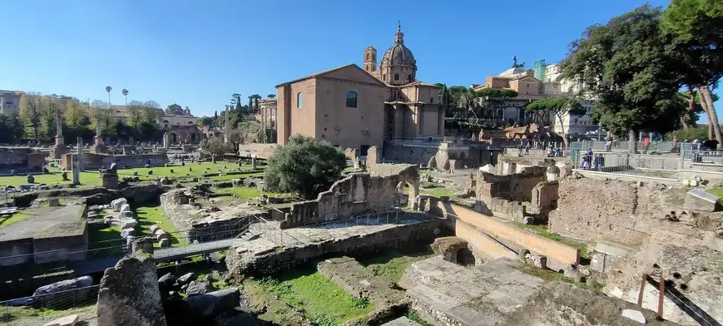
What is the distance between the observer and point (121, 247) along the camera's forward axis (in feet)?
38.3

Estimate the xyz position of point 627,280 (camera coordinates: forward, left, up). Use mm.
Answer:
(6881, -4874, -2154)

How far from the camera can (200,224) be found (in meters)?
13.3

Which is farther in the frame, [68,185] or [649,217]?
[68,185]

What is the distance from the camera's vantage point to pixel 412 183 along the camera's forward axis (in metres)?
18.0

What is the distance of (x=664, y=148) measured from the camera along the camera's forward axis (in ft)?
57.1

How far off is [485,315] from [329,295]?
381cm

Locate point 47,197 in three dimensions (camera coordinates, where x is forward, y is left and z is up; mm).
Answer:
(17625, 14991, -1646)

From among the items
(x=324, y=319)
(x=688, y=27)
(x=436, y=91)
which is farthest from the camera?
(x=436, y=91)

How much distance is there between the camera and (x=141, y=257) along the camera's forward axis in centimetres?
638

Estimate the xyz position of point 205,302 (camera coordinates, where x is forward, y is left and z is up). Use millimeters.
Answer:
(7472, 3138, -2808)

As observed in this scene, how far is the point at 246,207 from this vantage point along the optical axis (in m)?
16.8

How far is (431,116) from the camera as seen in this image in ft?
165

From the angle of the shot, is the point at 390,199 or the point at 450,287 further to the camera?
the point at 390,199

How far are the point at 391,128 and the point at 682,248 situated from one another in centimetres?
4580

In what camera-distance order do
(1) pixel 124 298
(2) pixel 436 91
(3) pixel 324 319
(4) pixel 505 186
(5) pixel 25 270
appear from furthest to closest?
(2) pixel 436 91
(4) pixel 505 186
(5) pixel 25 270
(3) pixel 324 319
(1) pixel 124 298

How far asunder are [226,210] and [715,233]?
1556cm

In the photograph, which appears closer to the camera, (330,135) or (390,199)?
(390,199)

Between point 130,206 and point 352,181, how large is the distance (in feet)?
39.0

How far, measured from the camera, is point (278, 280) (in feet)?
33.4

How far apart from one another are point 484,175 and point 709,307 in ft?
41.7

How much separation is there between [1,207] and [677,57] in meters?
28.6

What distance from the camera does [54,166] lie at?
33.7m
